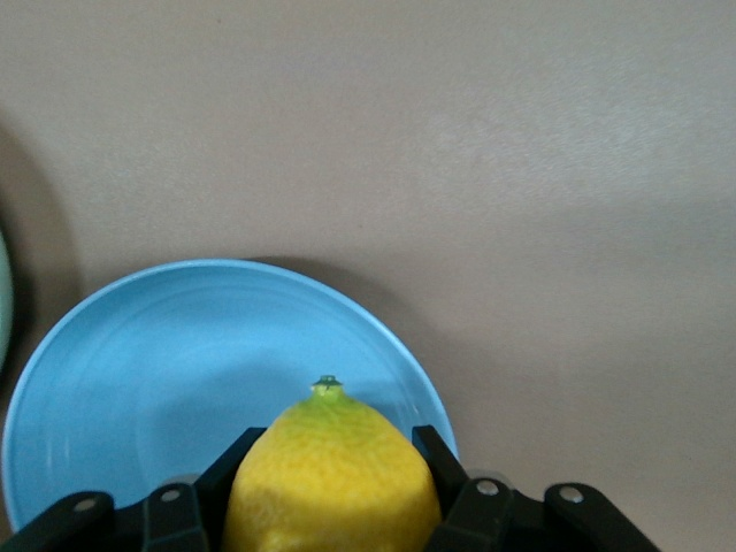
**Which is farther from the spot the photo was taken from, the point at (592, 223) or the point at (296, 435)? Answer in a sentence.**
The point at (592, 223) is further.

